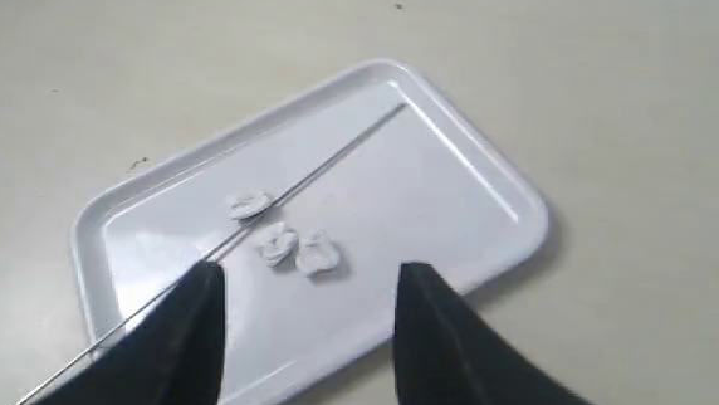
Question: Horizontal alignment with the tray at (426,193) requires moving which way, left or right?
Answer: The answer is right.

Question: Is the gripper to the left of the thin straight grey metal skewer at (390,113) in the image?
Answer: yep

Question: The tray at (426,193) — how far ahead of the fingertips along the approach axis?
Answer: The tray at (426,193) is 24.2 cm ahead.

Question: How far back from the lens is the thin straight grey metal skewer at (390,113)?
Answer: Around 43.1 cm.

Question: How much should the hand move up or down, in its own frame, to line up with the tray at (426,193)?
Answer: In the gripper's own frame, the vertical correction needed to align with the tray at (426,193) is 9.0 cm down.

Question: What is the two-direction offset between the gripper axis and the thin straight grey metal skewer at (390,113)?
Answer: Move the gripper 5.7 cm to the right and 6.0 cm down.

